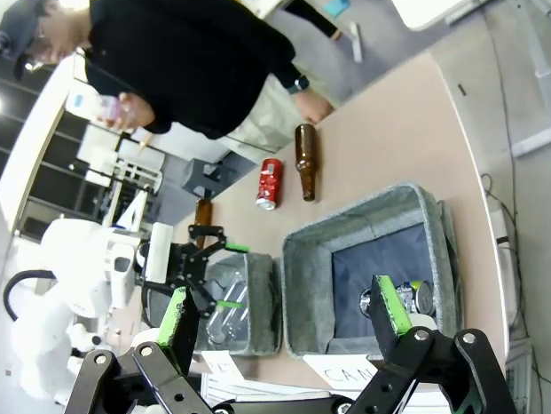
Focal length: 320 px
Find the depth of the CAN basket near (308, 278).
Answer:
59.0 cm
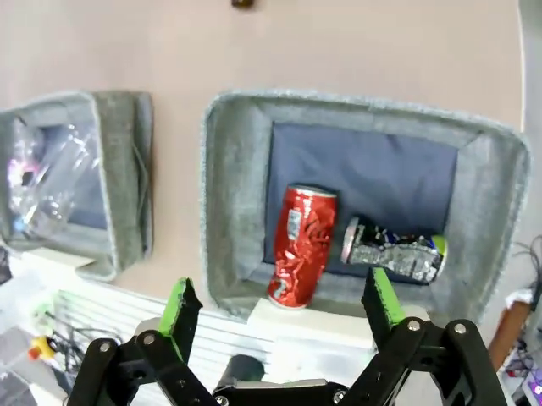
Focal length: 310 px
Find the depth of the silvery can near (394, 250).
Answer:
28.3 cm
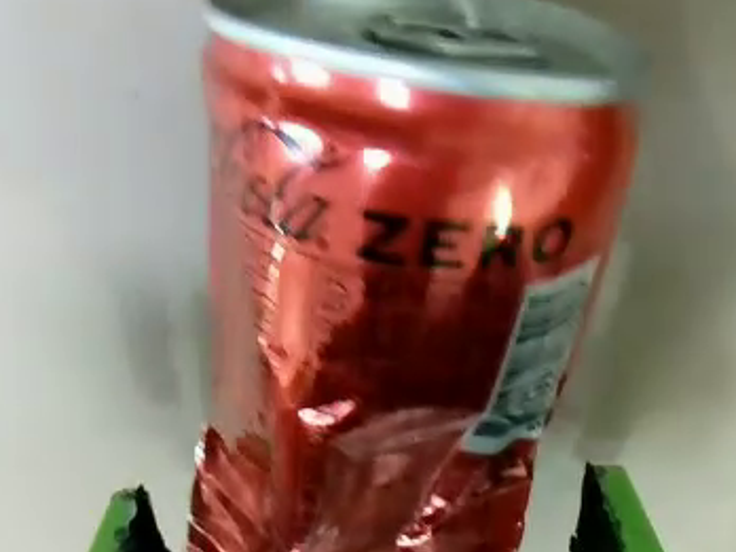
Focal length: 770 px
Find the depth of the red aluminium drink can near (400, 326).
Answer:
8.4 cm
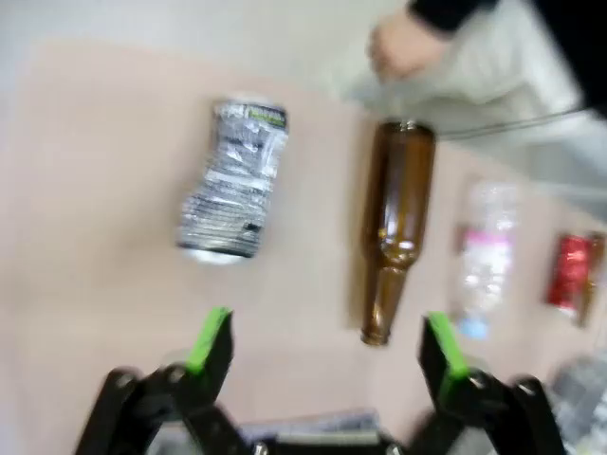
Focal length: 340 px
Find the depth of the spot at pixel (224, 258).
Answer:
21.7 cm
